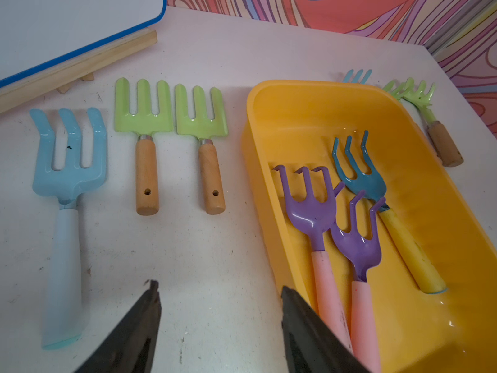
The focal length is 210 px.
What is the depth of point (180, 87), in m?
0.300
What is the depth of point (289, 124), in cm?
31.0
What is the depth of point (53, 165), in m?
0.221
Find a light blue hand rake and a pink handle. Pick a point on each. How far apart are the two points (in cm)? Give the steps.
Light blue hand rake: at (74, 180), depth ≈ 21.4 cm
Pink handle: at (330, 311), depth ≈ 20.5 cm
Difference in the image plane ≈ 28.6 cm
Depth difference = 21.4 - 20.5 = 0.9 cm
Total distance = √(difference in the image plane² + depth difference²) = √(28.6² + 0.9²) = 28.6 cm
